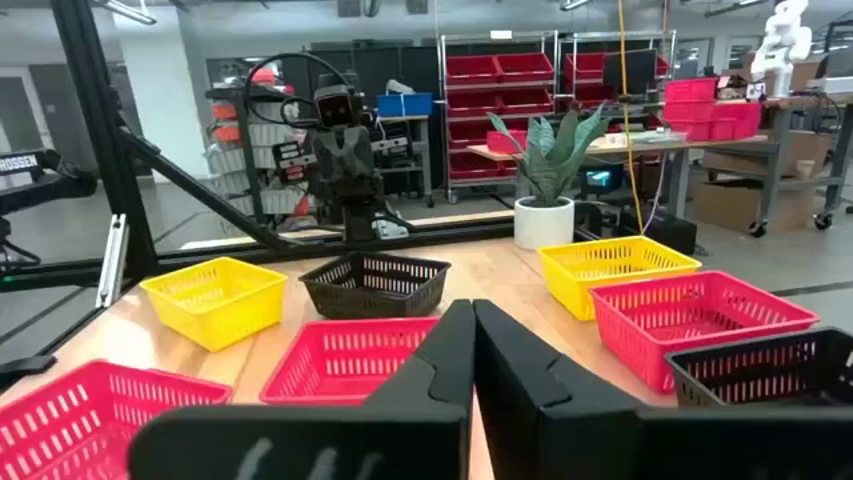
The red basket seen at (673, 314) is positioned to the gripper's right.
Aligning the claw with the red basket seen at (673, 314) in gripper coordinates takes 24.4cm to the right and 17.0cm down.
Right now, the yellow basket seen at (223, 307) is 41.2cm from the gripper tips.
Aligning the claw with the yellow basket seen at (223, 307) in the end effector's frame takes 22.5cm to the left and 16.5cm down.
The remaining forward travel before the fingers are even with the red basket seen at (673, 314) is 29.8cm.
